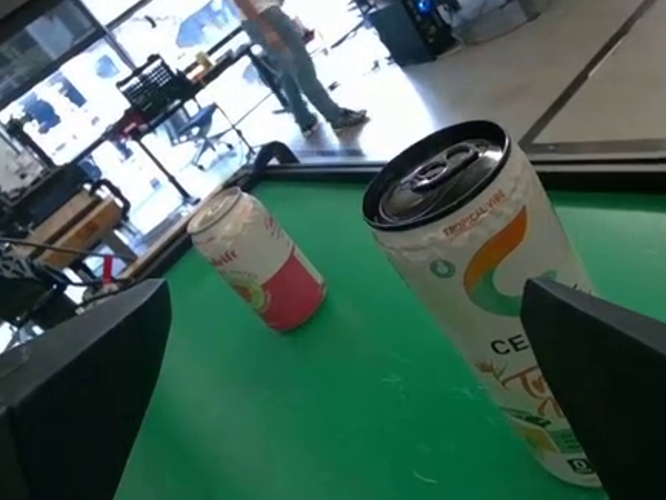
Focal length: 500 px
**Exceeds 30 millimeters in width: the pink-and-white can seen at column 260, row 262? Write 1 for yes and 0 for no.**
1

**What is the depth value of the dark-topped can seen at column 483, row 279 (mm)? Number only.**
165

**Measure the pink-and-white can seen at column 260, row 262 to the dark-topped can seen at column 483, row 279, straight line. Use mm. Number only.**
258

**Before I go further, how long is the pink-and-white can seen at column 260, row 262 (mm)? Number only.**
137

